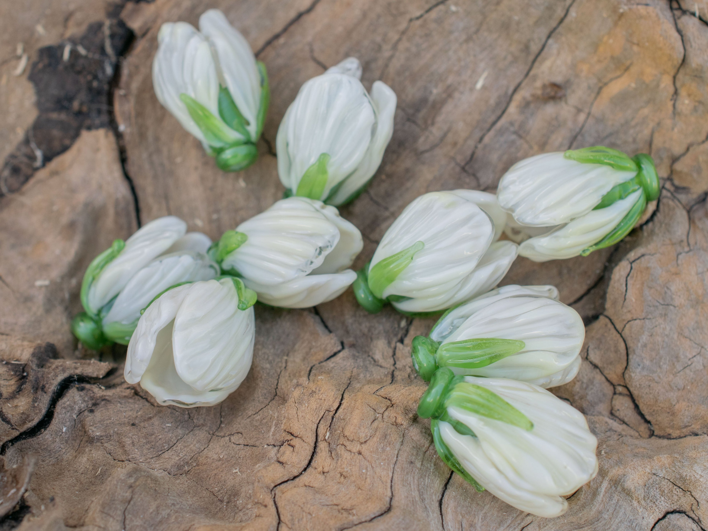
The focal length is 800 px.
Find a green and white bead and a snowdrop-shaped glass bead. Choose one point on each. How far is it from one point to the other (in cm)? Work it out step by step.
Green and white bead: at (575, 200), depth ~ 9.7 cm
Snowdrop-shaped glass bead: at (511, 439), depth ~ 8.4 cm
Offset in the image plane ~ 2.8 cm
Depth offset = 9.7 - 8.4 = 1.3 cm
Straight-line distance = sqrt(offset in the image plane**2 + depth offset**2) = sqrt(2.8**2 + 1.3**2) = 3.1 cm
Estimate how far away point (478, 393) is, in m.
0.086
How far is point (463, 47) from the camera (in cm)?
11.5
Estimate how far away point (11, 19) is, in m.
0.119
